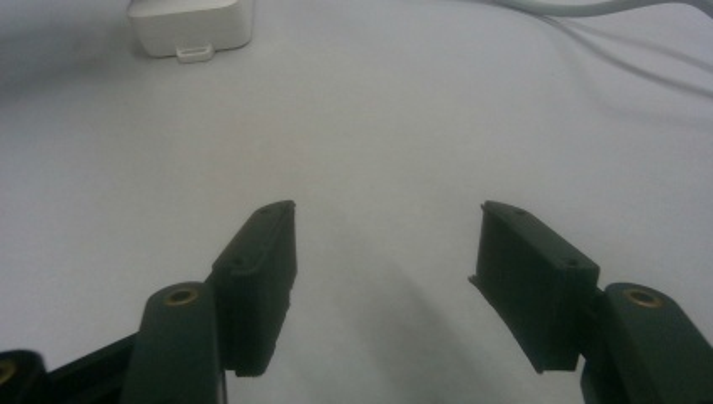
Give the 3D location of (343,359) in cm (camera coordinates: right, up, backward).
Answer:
(-0.4, -5.5, -12.6)

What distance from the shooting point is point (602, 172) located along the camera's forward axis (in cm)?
17.0

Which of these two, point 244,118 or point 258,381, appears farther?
point 244,118

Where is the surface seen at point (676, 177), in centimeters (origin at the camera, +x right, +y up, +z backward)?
(14.8, 1.1, -16.7)

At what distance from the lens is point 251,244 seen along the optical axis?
0.241 feet

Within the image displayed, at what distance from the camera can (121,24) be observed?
26.4 cm

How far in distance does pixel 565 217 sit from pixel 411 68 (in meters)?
0.12

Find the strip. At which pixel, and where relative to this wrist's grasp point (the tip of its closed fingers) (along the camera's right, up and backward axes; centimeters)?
[192,26], offset (-11.0, 11.5, -11.2)

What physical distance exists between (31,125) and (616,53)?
0.35 m

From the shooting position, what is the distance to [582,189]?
0.17 meters

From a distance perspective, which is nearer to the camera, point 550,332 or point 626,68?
point 550,332

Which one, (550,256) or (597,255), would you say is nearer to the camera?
(550,256)

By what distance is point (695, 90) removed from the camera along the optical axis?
0.20 metres

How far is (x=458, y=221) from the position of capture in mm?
156

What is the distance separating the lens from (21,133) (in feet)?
0.65

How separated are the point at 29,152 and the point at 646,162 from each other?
0.31 metres

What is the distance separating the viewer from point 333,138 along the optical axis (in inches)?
7.35

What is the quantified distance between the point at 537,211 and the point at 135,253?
17.3cm
